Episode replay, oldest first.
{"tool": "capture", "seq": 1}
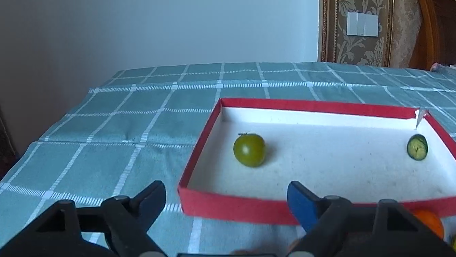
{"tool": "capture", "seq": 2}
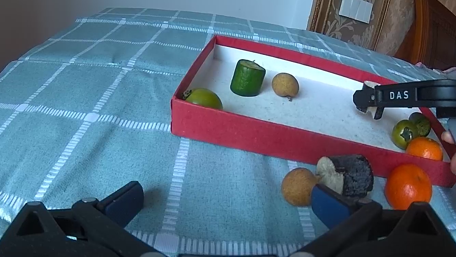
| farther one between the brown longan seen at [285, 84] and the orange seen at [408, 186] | the brown longan |
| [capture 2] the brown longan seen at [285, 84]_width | 0.03 m |
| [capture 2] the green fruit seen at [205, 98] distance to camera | 0.20 m |
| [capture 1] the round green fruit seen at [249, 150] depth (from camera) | 0.26 m |
